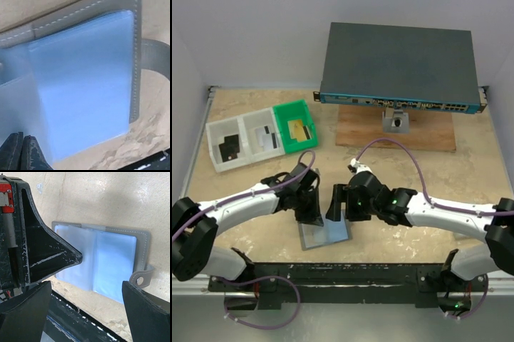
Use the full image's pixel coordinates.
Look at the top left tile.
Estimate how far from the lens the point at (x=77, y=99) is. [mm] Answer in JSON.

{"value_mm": 176}

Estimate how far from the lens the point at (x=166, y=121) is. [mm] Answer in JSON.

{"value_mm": 271}

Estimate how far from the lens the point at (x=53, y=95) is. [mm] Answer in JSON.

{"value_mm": 164}

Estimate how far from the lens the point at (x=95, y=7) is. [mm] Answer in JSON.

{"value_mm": 154}

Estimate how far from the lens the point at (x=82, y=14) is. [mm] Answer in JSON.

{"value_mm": 152}

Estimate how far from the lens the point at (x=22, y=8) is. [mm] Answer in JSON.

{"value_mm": 136}

